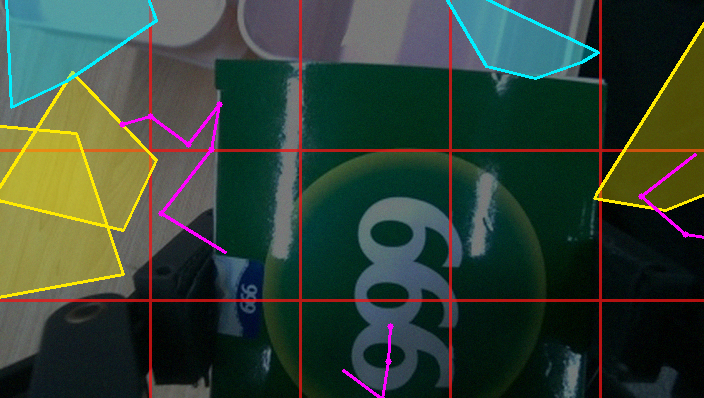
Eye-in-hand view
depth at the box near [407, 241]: 7.2 centimeters
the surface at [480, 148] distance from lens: 7.1 centimeters
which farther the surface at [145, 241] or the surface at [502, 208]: The surface at [145, 241]
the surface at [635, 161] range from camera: 27.5 centimeters
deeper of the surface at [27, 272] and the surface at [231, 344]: The surface at [27, 272]
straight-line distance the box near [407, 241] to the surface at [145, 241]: 30.6 centimeters
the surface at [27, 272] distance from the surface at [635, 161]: 52.0 centimeters
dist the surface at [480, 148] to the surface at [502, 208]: 1.3 centimeters
